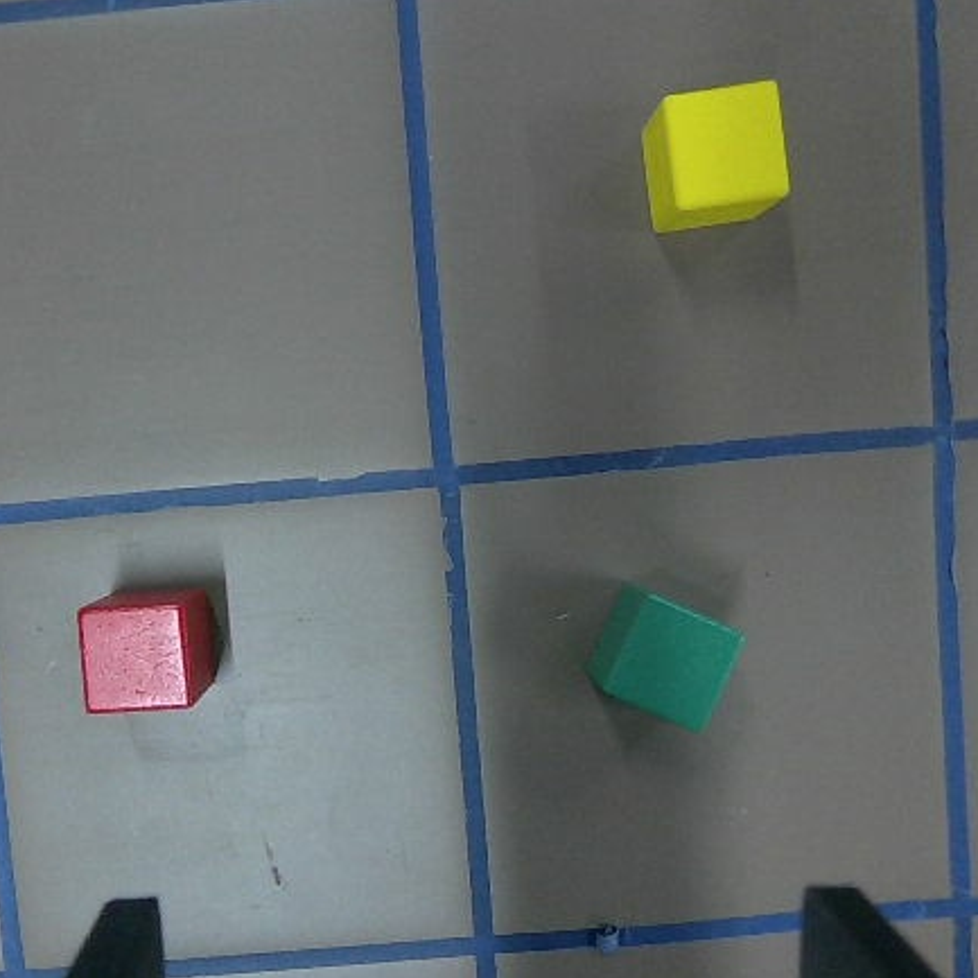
The lateral offset of the red block from the gripper fingertips is 0.124 meters to the left.
Ignoring sideways offset, the red block is ahead of the fingertips along the gripper's axis by 0.306 meters.
